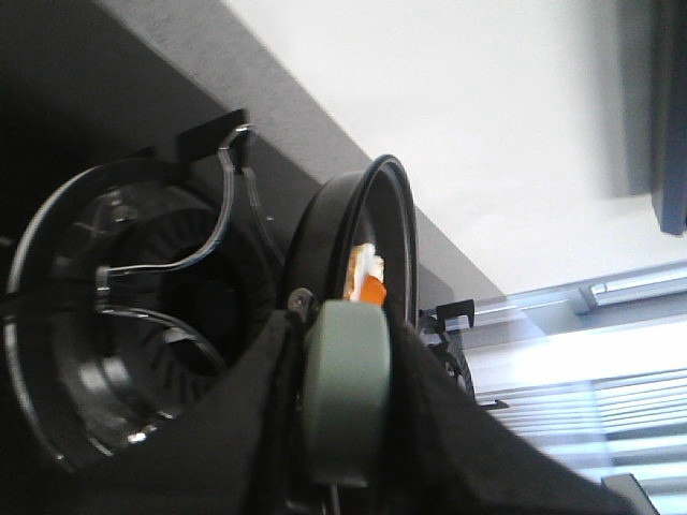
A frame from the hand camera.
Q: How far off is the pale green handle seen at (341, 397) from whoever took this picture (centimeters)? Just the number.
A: 9.6
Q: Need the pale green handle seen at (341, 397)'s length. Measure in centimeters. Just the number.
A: 3.5
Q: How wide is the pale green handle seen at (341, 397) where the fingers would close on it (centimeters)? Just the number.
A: 1.6
